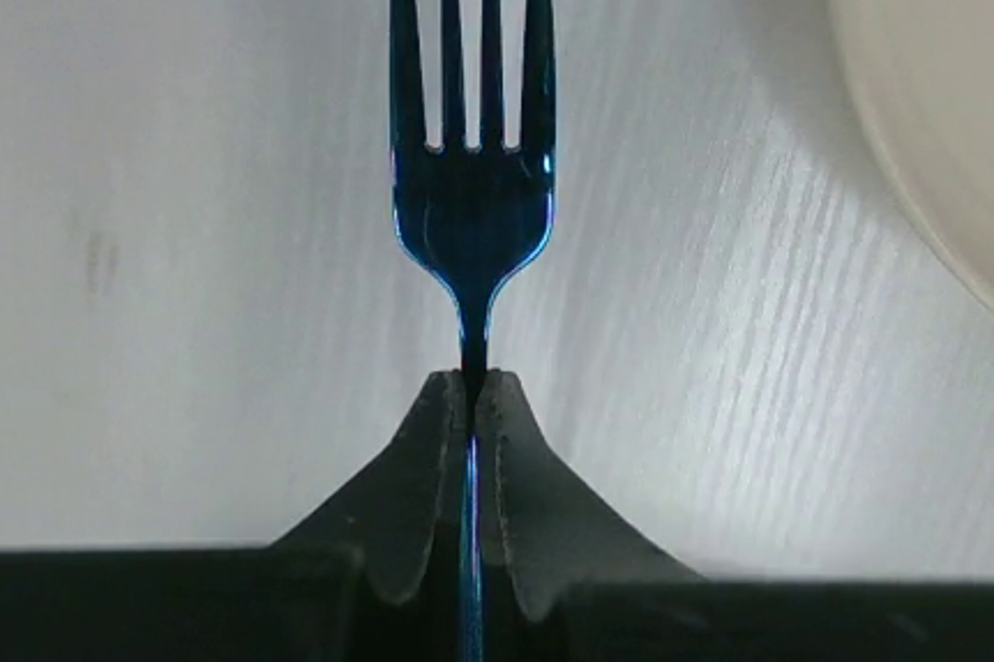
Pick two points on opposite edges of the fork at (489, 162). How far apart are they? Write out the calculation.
Actual size ~ 2.4 cm
Edge pixels: (393, 162), (554, 162)
Apparent size = 554 - 393 = 161 px
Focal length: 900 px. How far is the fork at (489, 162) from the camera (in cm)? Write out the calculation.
Depth = focal length * actual size / apparent size = 900 * 2.4 / 161 = 13.4 cm
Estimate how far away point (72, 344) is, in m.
0.18
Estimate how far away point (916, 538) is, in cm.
19.7
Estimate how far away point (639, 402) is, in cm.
18.7
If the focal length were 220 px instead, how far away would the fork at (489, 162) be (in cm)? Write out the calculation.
Depth = focal length * actual size / apparent size = 220 * 2.4 / 161 = 3.3 cm
